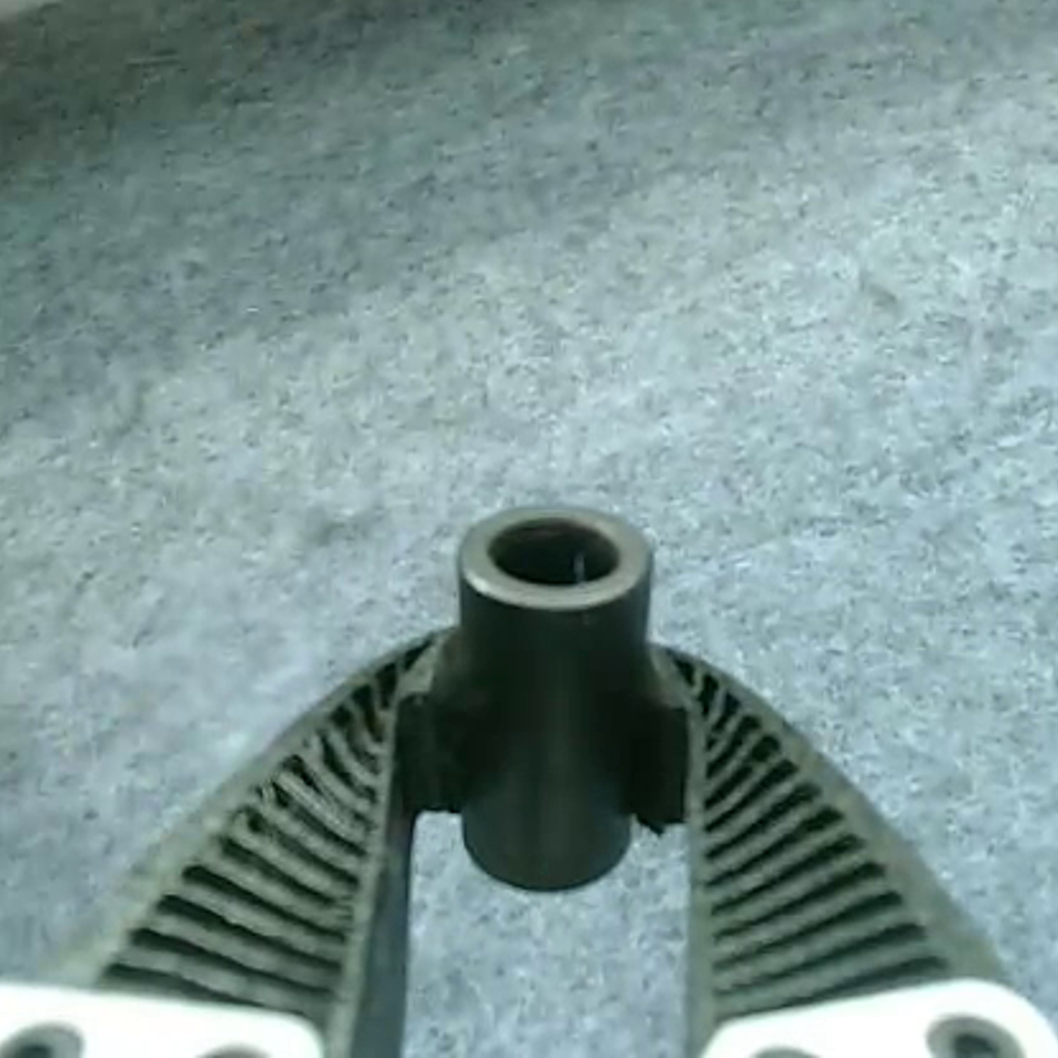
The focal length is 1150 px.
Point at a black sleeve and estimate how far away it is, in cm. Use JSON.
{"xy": [551, 679], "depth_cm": 10.0}
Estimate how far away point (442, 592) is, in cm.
22.5
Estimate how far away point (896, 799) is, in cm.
18.9
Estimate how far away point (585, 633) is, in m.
0.10
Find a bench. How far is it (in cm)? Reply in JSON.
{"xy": [921, 217], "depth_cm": 27.3}
